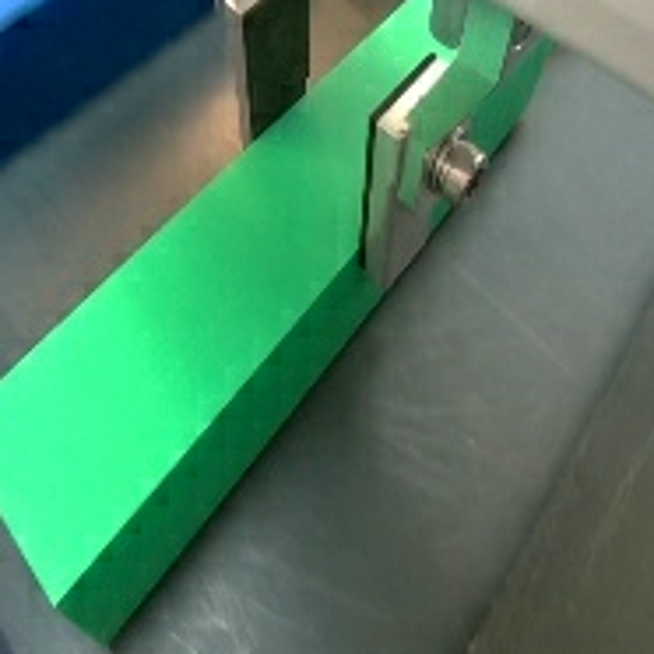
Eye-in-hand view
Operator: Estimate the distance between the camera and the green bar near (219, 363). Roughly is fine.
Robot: 0.13 m
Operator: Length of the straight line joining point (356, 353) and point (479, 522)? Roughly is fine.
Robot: 0.05 m
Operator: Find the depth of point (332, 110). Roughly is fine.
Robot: 0.17 m
